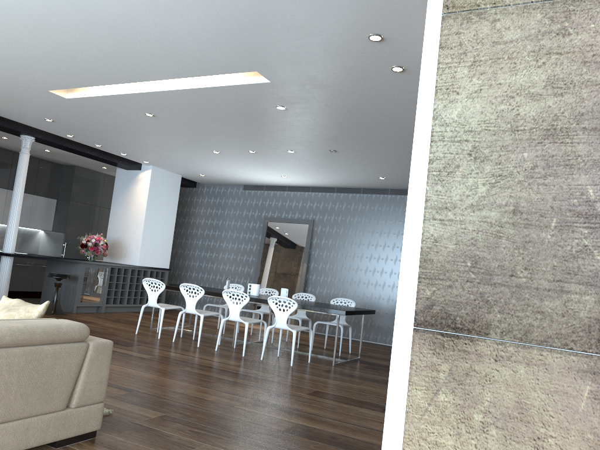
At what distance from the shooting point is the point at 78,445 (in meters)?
3.02

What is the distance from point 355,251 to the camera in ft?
33.9

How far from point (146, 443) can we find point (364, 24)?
321 centimetres

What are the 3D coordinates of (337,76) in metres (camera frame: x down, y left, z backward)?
(-1.39, -0.35, -4.86)

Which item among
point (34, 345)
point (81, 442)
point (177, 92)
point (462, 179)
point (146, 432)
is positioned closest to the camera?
point (462, 179)

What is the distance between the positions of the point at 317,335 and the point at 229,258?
2841 mm

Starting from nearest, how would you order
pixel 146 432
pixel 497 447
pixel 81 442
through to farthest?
pixel 497 447
pixel 81 442
pixel 146 432

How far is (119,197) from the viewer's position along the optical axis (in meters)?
10.9

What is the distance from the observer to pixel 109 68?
17.5ft

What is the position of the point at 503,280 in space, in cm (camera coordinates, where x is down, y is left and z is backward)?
(16, -58, -148)

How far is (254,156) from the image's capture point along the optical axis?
871 cm

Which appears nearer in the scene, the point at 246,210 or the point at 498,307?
the point at 498,307

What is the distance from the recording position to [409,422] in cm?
155

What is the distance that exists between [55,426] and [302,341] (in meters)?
6.19

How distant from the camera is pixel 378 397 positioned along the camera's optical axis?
519cm

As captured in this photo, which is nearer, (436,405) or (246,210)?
(436,405)

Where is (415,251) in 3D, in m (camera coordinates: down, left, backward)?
(0.12, -0.54, -2.42)

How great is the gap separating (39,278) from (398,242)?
752 cm

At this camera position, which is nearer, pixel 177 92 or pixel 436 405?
pixel 436 405

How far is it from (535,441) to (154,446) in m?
2.42

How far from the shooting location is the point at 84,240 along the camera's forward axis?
9.80 meters

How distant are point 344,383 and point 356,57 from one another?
3.42 meters

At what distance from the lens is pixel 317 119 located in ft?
20.5
